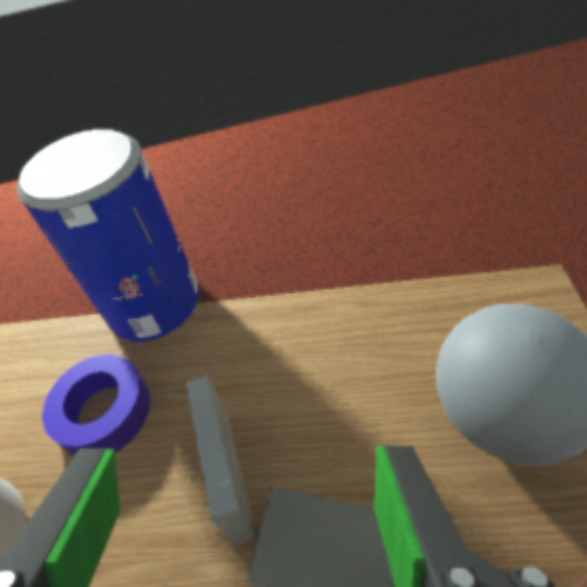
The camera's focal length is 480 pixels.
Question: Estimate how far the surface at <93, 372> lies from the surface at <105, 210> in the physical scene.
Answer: 103 mm

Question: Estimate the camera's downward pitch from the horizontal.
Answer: 50 degrees

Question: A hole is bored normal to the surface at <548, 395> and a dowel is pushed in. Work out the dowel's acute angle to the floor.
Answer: 53 degrees

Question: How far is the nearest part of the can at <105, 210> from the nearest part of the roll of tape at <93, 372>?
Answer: 19 mm

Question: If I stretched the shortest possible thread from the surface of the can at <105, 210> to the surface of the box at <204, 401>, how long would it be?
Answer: 65 mm

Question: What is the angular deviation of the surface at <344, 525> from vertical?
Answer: 90 degrees

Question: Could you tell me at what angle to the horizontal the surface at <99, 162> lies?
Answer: 0 degrees

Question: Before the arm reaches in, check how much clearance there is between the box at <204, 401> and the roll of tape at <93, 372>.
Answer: 36 mm

